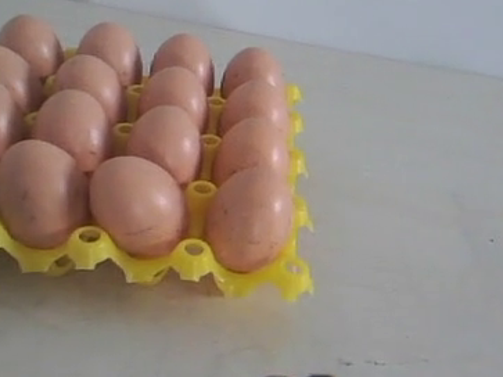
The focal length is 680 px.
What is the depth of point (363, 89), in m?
0.608
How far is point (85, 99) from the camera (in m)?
0.370
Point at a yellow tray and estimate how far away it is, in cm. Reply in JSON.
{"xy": [86, 248], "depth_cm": 32.1}
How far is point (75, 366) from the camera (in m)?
0.324
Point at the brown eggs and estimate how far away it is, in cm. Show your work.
Location: (165, 143)
Edges: (138, 122), (200, 157)
Apparent size = sqrt((200 - 138)^2 + (157 - 122)^2) = 71 px
Real size ≈ 3.8 cm
Distance = focal length * real size / apparent size = 680 * 3.8 / 71 = 36.4 cm
